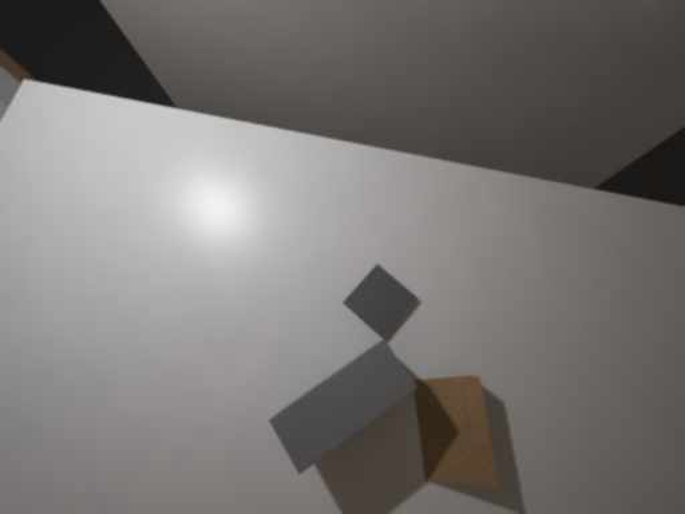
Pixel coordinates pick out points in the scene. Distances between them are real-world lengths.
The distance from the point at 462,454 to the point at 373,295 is 7.0 inches.
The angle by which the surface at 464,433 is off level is 26°.
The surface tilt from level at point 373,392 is 0°.
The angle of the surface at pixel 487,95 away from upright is 0°.
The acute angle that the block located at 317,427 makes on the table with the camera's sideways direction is 34°.
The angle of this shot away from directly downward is 15°.
